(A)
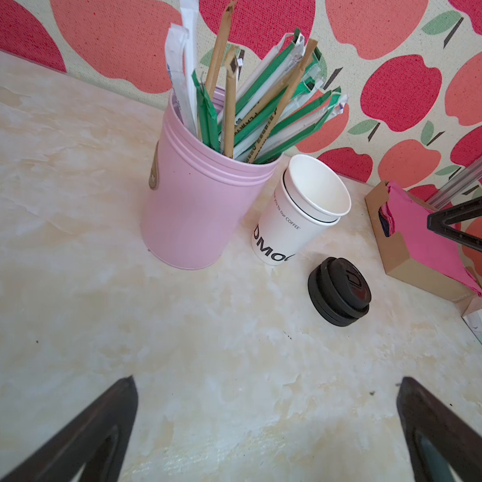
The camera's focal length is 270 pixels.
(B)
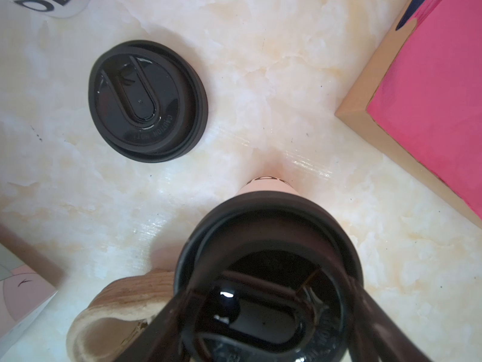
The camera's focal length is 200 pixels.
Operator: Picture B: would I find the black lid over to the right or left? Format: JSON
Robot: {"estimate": "left"}
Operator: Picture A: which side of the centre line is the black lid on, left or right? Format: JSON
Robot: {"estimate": "right"}
